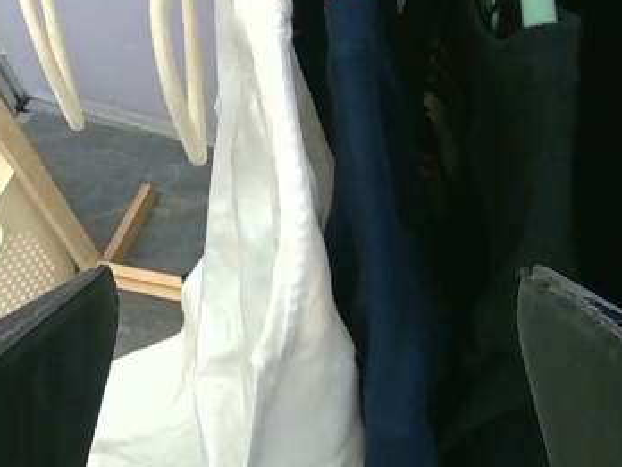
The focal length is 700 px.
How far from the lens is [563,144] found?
244 millimetres

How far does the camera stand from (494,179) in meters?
0.281

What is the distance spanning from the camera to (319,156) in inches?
11.64

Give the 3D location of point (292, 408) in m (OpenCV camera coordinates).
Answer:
(-0.008, 0.073, 0.292)

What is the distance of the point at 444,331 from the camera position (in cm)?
29.9

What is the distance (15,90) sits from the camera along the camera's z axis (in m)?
1.050

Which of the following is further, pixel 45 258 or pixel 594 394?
pixel 45 258

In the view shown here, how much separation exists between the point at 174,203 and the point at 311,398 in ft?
2.036

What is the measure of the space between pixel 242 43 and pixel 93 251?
1.782ft

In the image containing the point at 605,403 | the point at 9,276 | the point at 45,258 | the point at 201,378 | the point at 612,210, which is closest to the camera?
the point at 605,403

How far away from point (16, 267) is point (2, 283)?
0.074 ft

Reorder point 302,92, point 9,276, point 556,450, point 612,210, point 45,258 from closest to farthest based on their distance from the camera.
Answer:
point 556,450 < point 302,92 < point 612,210 < point 9,276 < point 45,258

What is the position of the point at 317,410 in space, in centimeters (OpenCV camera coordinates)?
(0.3, 7.6, 30.4)

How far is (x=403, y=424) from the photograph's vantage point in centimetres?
30.1

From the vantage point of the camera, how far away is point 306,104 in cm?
27.7

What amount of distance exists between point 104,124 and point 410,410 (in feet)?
2.624

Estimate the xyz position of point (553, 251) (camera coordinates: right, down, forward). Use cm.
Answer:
(8.7, 0.6, 25.0)

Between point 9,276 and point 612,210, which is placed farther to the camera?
point 9,276

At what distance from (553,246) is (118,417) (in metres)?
0.574

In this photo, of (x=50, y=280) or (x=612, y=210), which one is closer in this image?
(x=612, y=210)

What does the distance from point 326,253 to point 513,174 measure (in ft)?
0.254

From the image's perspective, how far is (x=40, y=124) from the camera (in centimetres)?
100.4

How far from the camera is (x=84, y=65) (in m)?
0.937
